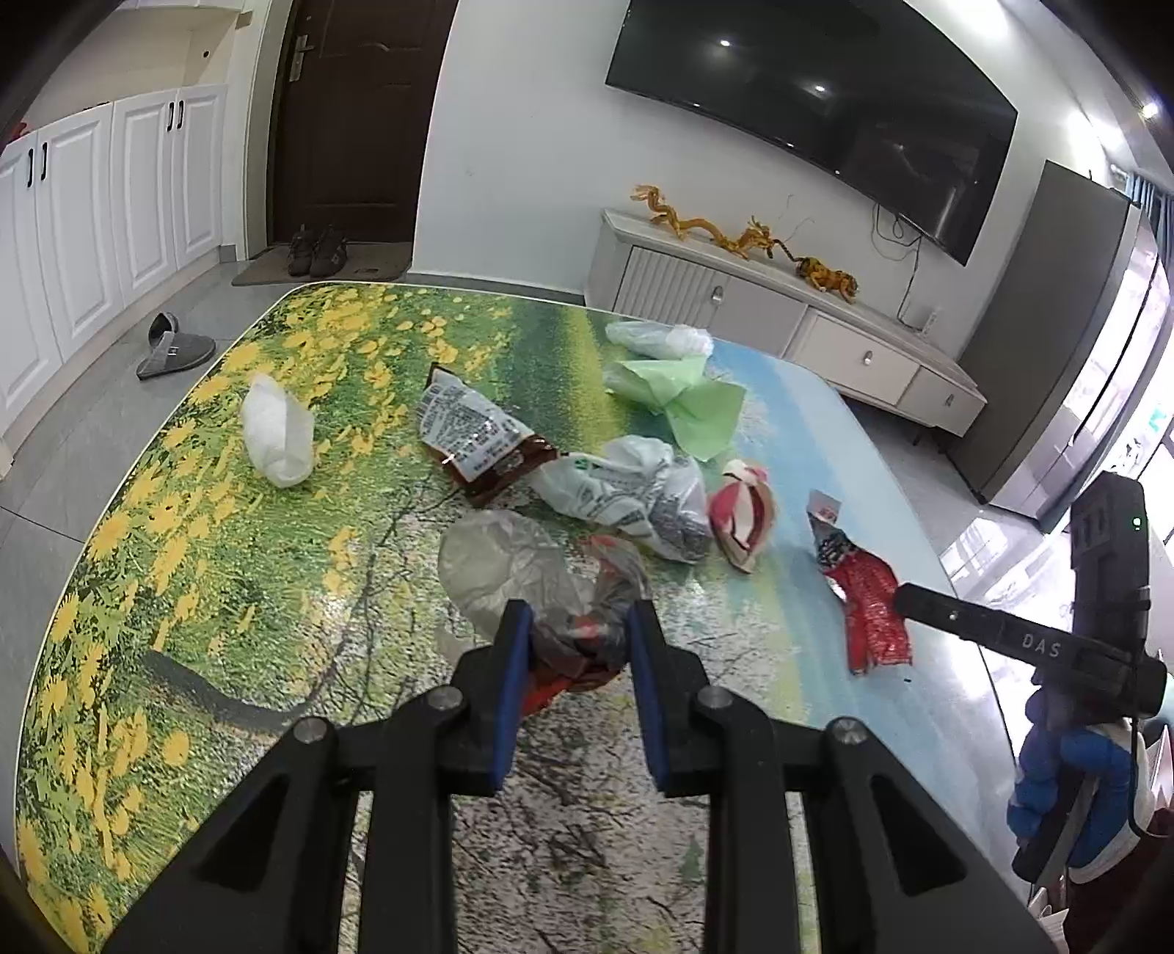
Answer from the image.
Seen by the camera, which item is not farther right, the brown snack packet near (486, 448) or the white tissue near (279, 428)?
A. the white tissue
B. the brown snack packet
=> A.
If a strip of tape covers one side edge of the picture far enough to hide the white tissue but not the brown snack packet near (486, 448), which edge is it on: left or right?
A. left
B. right
=> A.
